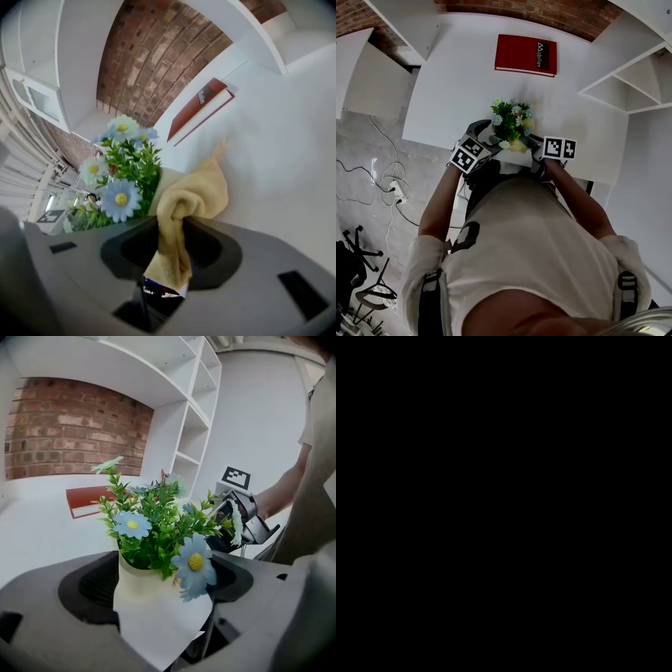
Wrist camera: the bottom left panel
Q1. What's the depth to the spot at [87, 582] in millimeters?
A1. Approx. 44 mm

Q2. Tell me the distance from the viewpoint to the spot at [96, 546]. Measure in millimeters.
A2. Approx. 175 mm

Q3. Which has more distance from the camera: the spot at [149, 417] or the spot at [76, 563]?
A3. The spot at [149, 417]

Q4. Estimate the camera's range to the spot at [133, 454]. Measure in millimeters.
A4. Approx. 579 mm

